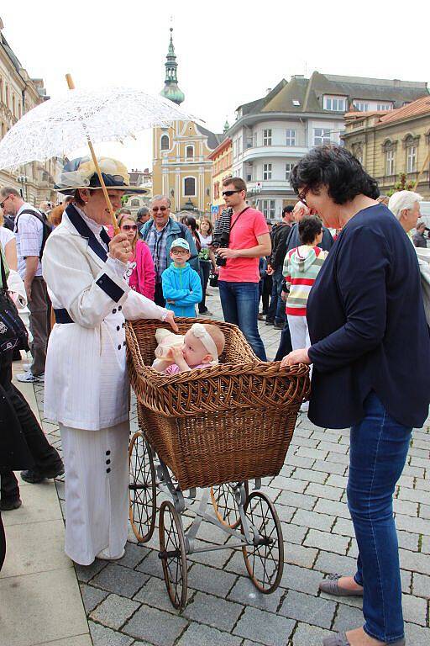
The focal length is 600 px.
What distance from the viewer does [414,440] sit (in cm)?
532

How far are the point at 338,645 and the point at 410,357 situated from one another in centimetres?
129

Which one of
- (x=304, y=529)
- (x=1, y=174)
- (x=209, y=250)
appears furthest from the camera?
(x=1, y=174)

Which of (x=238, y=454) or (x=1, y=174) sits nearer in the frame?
(x=238, y=454)

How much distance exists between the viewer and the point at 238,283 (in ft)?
21.5

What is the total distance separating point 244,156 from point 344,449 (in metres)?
57.4

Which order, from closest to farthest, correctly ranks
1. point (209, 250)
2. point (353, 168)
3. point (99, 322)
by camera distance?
point (353, 168)
point (99, 322)
point (209, 250)

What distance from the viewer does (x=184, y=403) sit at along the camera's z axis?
2.50m

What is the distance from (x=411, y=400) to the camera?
7.87ft

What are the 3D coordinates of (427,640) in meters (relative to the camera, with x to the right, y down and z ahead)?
(0.96, 1.42, 2.69)

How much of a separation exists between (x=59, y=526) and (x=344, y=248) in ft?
8.43

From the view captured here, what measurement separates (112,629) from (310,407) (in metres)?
1.37

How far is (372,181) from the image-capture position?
8.34 feet

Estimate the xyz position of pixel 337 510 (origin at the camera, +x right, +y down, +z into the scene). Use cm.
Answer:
(79, 122, 390)

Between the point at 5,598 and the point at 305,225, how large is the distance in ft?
13.9

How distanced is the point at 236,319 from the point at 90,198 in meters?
3.92

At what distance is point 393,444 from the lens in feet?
8.03

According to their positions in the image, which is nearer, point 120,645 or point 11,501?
point 120,645

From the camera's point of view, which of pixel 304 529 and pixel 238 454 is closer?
pixel 238 454

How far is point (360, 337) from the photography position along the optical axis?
2332 mm

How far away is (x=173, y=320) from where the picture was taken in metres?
3.72

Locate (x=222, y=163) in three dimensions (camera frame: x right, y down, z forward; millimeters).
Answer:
(918, -20476, 77062)

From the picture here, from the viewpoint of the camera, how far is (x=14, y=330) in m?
3.64
